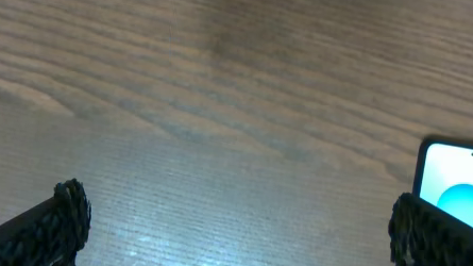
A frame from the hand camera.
Q: is the phone more right than the gripper fingers
A: Yes.
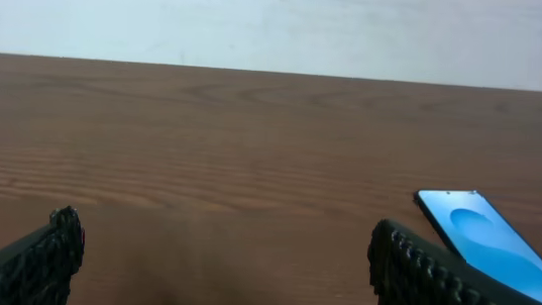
Q: is the phone more right than the gripper fingers
A: Yes.
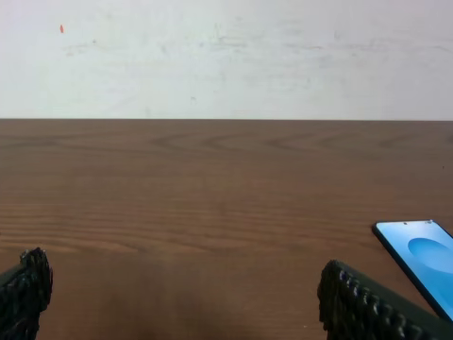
Q: is the phone more right than the gripper fingers
A: Yes.
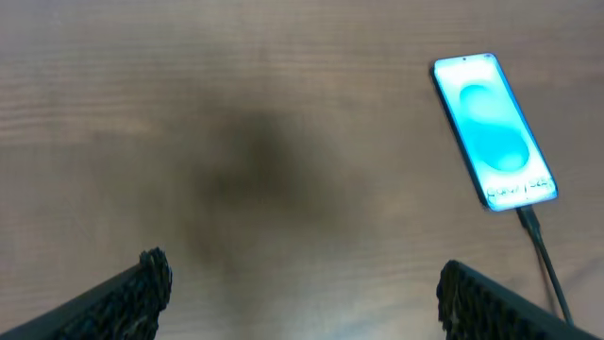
Q: is the phone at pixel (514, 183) more right than the gripper fingers
A: Yes.
